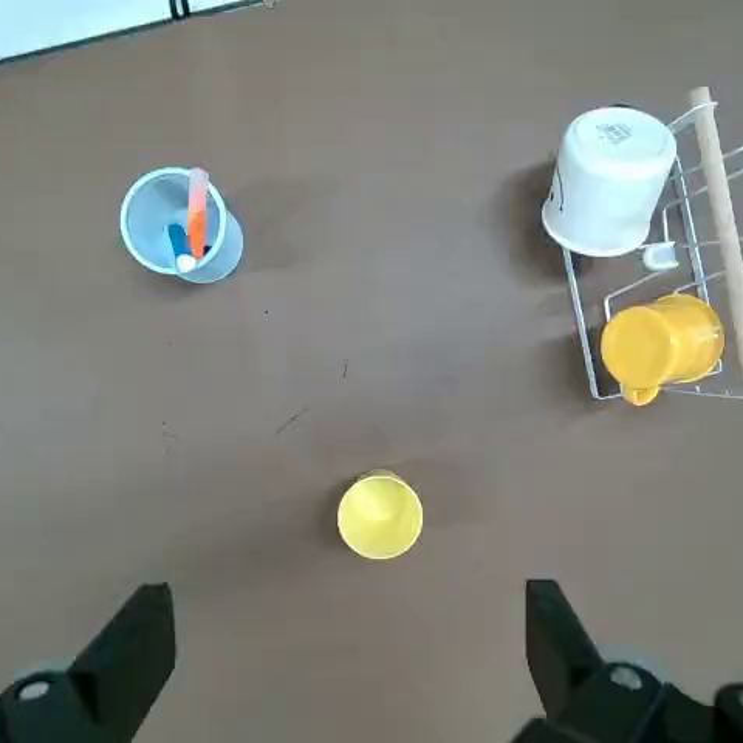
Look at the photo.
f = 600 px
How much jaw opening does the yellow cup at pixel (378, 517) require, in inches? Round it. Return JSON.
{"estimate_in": 3}
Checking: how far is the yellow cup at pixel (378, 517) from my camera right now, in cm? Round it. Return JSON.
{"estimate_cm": 61}
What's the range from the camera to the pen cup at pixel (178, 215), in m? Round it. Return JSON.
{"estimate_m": 0.57}
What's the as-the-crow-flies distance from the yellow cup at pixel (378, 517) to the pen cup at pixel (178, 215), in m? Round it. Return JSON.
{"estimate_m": 0.35}
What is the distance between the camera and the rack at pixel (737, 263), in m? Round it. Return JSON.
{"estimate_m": 0.44}
